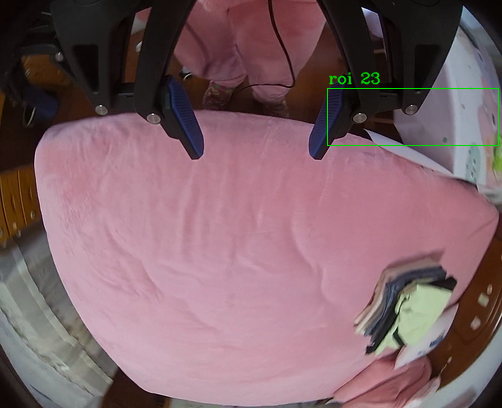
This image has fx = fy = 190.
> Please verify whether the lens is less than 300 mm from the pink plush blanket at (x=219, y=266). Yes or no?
no
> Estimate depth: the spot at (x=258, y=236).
approximately 408 mm
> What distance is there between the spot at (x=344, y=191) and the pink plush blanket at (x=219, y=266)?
approximately 327 mm
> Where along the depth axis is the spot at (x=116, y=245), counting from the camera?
approximately 406 mm
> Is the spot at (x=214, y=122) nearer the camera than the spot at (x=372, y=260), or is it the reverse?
the spot at (x=214, y=122)
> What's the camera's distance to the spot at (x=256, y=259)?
approximately 428 mm
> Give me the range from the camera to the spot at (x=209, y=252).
approximately 416 mm
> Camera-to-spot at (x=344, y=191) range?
approximately 381 mm
